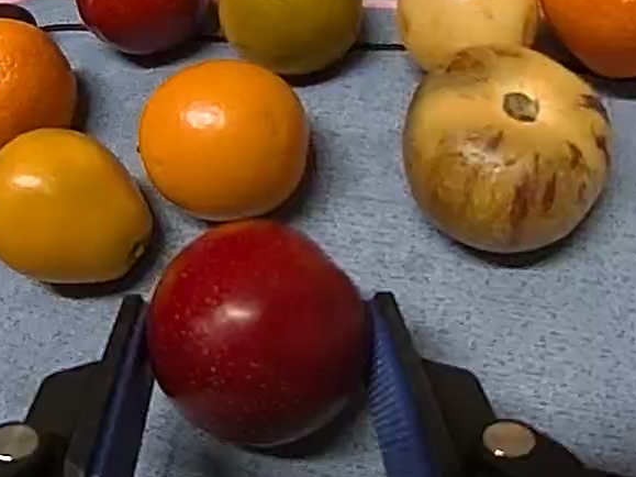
Q: If the camera image is displayed rotated a half-turn, which side, right or left, would the tan fruit near column 506, row 136 be on relative to the glossy dark-red round fruit near column 257, row 330?
A. right B. left
A: B
Q: If the robot kept only the left half of the image, would the tan fruit near column 506, row 136 still be visible?
A. yes B. no
A: B
